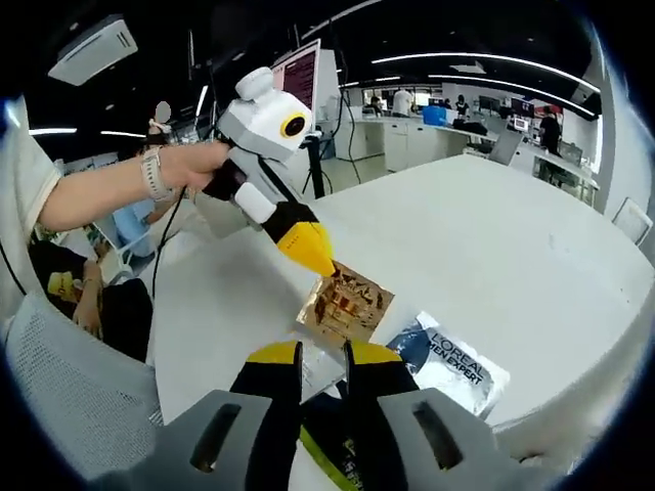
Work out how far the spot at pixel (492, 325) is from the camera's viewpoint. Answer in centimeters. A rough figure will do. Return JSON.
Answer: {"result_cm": 16}
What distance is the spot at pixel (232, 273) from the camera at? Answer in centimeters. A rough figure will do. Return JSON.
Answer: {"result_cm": 28}
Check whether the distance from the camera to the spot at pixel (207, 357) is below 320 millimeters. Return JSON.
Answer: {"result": true}
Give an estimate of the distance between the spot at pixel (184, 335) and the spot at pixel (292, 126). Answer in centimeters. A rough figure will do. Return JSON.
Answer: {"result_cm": 25}
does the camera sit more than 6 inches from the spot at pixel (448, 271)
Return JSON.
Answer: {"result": true}
